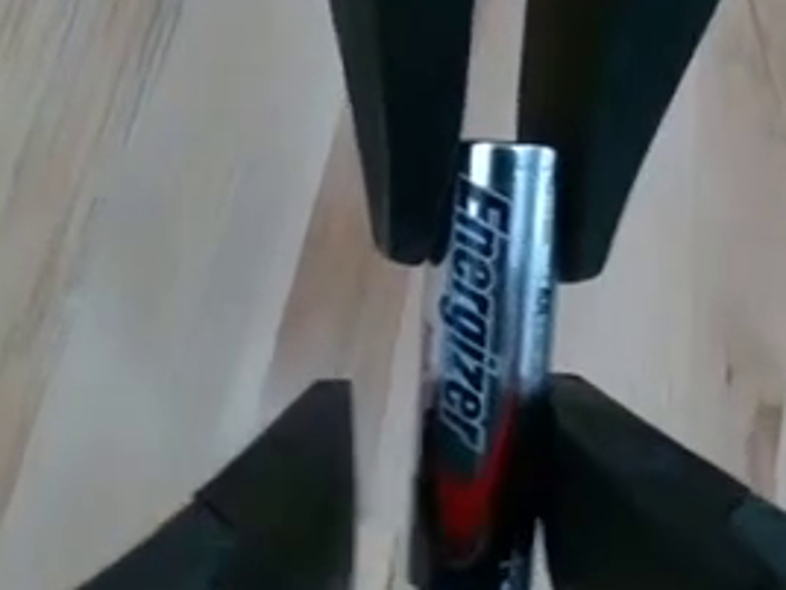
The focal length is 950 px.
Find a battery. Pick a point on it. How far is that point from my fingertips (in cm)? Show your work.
Where the fingertips would meet: pixel (434, 423), depth ≈ 10.9 cm
Battery: pixel (494, 274), depth ≈ 9.5 cm
Forward = object depth − fingertip depth = 9.5 − 10.9 = -1.4 cm
Right of the fingertips ≈ 0.5 cm
Down from the fingertips ≈ -1.7 cm
Total distance = √(forward² + right² + down²) = √((-1.4)² + 0.5² + (-1.7)²) = 2.3 cm
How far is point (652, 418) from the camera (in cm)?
23.3
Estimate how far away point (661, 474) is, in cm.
7.8
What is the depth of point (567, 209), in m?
0.099
